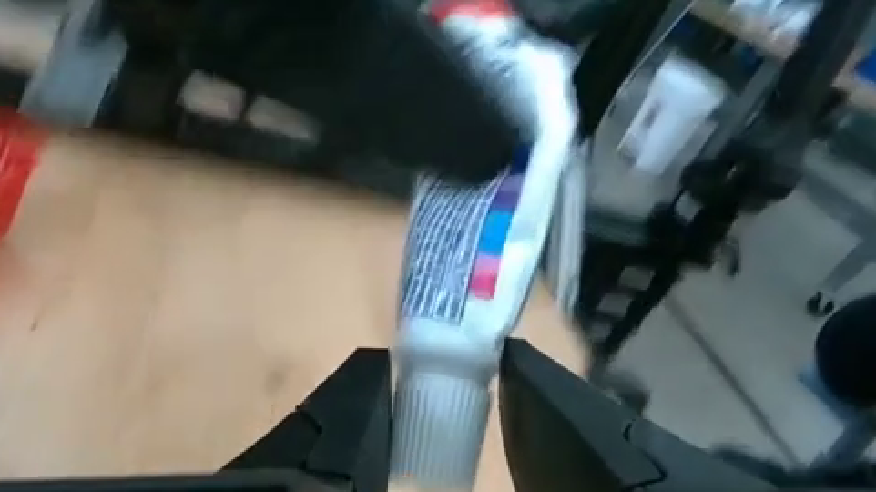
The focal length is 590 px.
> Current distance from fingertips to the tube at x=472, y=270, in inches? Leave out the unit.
0.7
